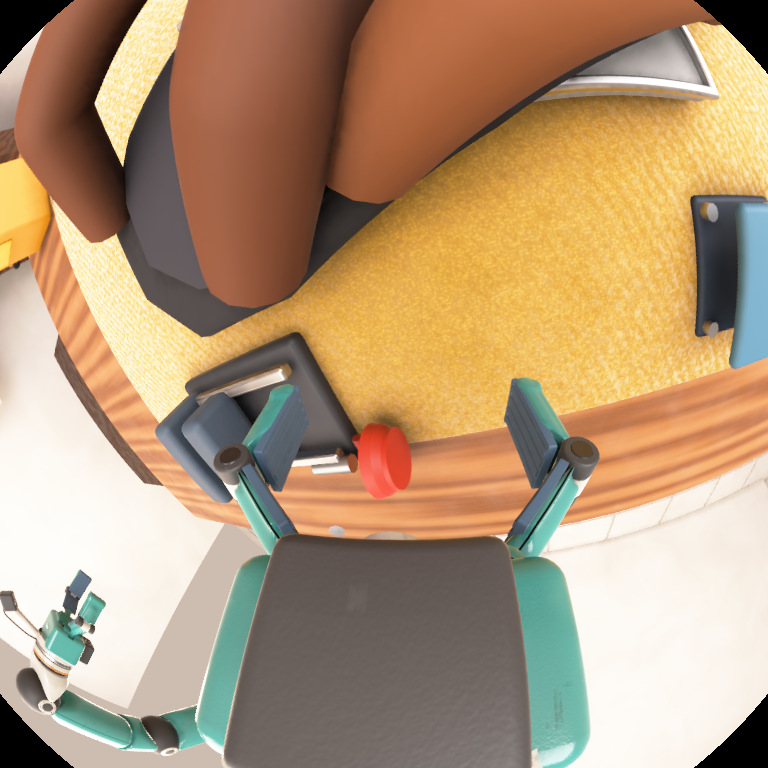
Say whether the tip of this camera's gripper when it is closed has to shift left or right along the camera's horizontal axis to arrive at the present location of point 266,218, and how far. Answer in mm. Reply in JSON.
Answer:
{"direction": "left", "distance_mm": 45}

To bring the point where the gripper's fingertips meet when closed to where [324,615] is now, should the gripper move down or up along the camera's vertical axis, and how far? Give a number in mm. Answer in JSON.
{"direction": "down", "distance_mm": 17}

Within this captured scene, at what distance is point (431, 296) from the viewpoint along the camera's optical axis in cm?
16.8

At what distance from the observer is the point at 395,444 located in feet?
0.704

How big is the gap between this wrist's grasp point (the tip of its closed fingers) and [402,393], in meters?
0.077

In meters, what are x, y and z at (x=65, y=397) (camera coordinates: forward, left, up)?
(1.012, 1.854, -0.079)

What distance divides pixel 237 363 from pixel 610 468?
343 millimetres

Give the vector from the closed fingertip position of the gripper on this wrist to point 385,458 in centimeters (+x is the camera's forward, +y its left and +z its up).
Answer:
(6.0, 0.9, -4.2)

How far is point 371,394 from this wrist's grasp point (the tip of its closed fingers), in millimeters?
86

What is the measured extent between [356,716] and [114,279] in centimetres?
38.0

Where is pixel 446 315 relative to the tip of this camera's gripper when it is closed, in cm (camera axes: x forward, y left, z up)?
(3.7, -2.8, 5.0)

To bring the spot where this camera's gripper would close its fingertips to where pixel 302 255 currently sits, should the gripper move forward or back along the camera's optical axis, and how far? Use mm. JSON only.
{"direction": "back", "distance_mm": 29}

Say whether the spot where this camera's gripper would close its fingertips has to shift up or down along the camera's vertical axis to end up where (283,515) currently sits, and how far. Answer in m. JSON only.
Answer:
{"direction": "down", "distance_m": 0.029}

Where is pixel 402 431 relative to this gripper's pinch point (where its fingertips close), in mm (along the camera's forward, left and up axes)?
(97, -5, -29)

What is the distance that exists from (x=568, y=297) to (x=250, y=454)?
0.181 meters

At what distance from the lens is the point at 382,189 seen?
0.273 feet

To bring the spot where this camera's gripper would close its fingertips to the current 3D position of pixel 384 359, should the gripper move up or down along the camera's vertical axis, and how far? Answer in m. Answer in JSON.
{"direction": "up", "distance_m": 0.025}

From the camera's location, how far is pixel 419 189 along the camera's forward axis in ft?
0.442

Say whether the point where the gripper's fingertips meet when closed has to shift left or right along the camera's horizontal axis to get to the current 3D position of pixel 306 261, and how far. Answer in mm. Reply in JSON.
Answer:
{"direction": "left", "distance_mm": 44}

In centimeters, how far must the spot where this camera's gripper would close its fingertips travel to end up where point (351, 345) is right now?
7.9
